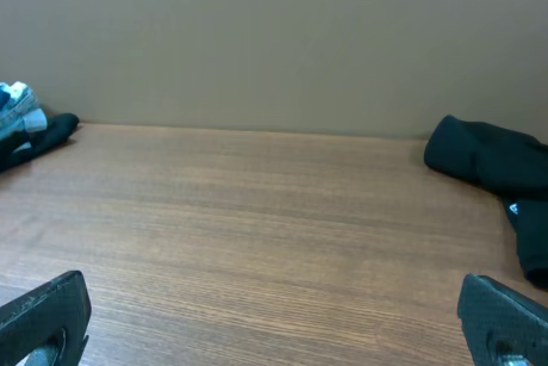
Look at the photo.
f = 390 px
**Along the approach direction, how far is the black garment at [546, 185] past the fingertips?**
11.0 inches

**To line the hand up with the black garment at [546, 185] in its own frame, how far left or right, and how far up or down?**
Right 10.8 inches / down 5.0 inches

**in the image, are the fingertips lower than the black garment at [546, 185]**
Yes

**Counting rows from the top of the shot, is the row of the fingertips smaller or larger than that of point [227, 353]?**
Smaller

